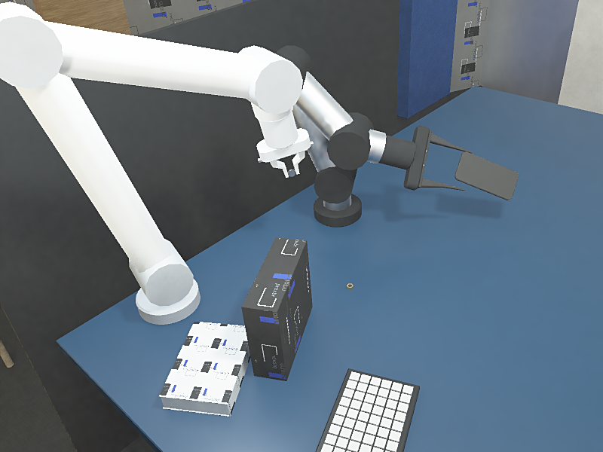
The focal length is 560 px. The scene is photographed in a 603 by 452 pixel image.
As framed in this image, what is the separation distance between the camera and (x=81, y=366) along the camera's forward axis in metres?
1.079

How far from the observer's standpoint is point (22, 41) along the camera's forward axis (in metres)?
0.782

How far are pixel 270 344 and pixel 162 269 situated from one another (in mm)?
278

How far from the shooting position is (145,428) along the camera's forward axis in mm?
952

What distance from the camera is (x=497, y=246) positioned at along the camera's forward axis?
4.219ft

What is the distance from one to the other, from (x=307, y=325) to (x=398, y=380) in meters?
0.225

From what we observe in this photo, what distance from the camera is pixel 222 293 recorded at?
48.13 inches

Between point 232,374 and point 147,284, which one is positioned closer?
point 232,374

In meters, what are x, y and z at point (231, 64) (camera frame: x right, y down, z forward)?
(-0.124, -0.285, 0.979)

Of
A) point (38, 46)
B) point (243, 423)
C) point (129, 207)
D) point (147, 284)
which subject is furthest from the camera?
point (147, 284)

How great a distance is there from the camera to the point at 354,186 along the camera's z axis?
5.085ft

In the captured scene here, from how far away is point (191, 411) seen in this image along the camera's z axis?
3.189ft

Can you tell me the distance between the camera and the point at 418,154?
126.3 cm

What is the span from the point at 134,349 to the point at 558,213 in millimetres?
1042

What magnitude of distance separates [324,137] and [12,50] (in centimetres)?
69.0

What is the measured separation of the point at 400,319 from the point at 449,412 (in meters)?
0.228

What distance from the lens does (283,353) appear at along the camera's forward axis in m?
0.974

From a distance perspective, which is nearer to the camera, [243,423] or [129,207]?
[243,423]

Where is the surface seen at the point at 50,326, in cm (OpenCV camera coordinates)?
(-69.3, 27.8, 153.8)

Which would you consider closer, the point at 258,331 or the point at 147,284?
the point at 258,331

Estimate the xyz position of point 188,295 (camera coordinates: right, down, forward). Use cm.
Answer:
(-23.9, 14.7, 117.2)

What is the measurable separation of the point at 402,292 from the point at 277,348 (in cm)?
34.3

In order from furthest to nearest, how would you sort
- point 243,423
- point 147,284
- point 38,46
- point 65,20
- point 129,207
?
1. point 65,20
2. point 147,284
3. point 129,207
4. point 243,423
5. point 38,46
